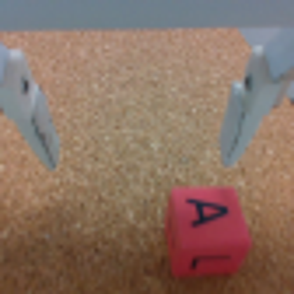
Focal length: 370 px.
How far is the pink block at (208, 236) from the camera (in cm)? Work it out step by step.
Physical span ≈ 4.2 cm
Opposite edges: (208, 190), (208, 271)
Span in the image = 271 − 190 = 81 px
Distance = focal length × physical span ÷ span in the image = 370 × 4.2 ÷ 81 = 19.2 cm
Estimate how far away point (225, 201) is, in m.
0.197
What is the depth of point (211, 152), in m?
0.268
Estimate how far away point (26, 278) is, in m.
0.193
